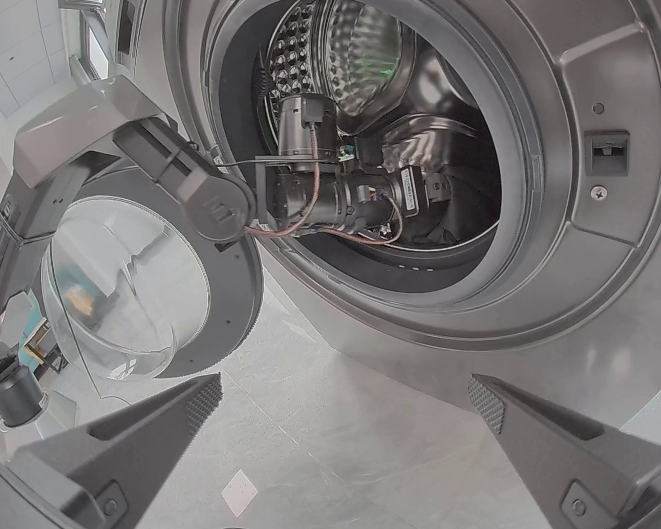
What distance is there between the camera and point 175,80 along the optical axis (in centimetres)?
23.7

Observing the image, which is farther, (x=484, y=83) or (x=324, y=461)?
(x=324, y=461)

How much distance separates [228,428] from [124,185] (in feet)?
2.098

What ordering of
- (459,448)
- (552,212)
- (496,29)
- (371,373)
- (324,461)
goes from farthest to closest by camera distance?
(371,373)
(324,461)
(459,448)
(552,212)
(496,29)

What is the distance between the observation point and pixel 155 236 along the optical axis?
0.321 metres

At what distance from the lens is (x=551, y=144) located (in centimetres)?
9.4

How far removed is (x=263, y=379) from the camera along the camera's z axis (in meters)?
0.712

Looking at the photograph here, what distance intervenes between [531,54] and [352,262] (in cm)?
29.3

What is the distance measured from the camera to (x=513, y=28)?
0.070 m

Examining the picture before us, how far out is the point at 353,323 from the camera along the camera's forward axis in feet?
1.383

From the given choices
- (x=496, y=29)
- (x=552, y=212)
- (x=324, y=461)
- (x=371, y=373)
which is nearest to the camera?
(x=496, y=29)

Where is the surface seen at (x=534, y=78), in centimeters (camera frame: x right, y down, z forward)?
(8.9, -7.9, 7.9)

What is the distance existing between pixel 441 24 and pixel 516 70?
0.128ft

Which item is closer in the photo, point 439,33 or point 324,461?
point 439,33

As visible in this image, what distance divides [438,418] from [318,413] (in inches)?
10.35

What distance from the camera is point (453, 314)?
0.246 meters

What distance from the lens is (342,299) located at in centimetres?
39.1

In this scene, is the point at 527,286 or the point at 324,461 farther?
the point at 324,461

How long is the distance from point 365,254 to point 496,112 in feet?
0.869

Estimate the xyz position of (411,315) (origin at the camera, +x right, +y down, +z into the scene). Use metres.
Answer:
(0.093, 0.059, 0.298)

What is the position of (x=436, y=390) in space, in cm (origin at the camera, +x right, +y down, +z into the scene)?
(18.4, 22.5, 42.6)

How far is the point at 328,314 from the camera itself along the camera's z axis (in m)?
0.464

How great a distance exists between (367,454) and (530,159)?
1.762 feet
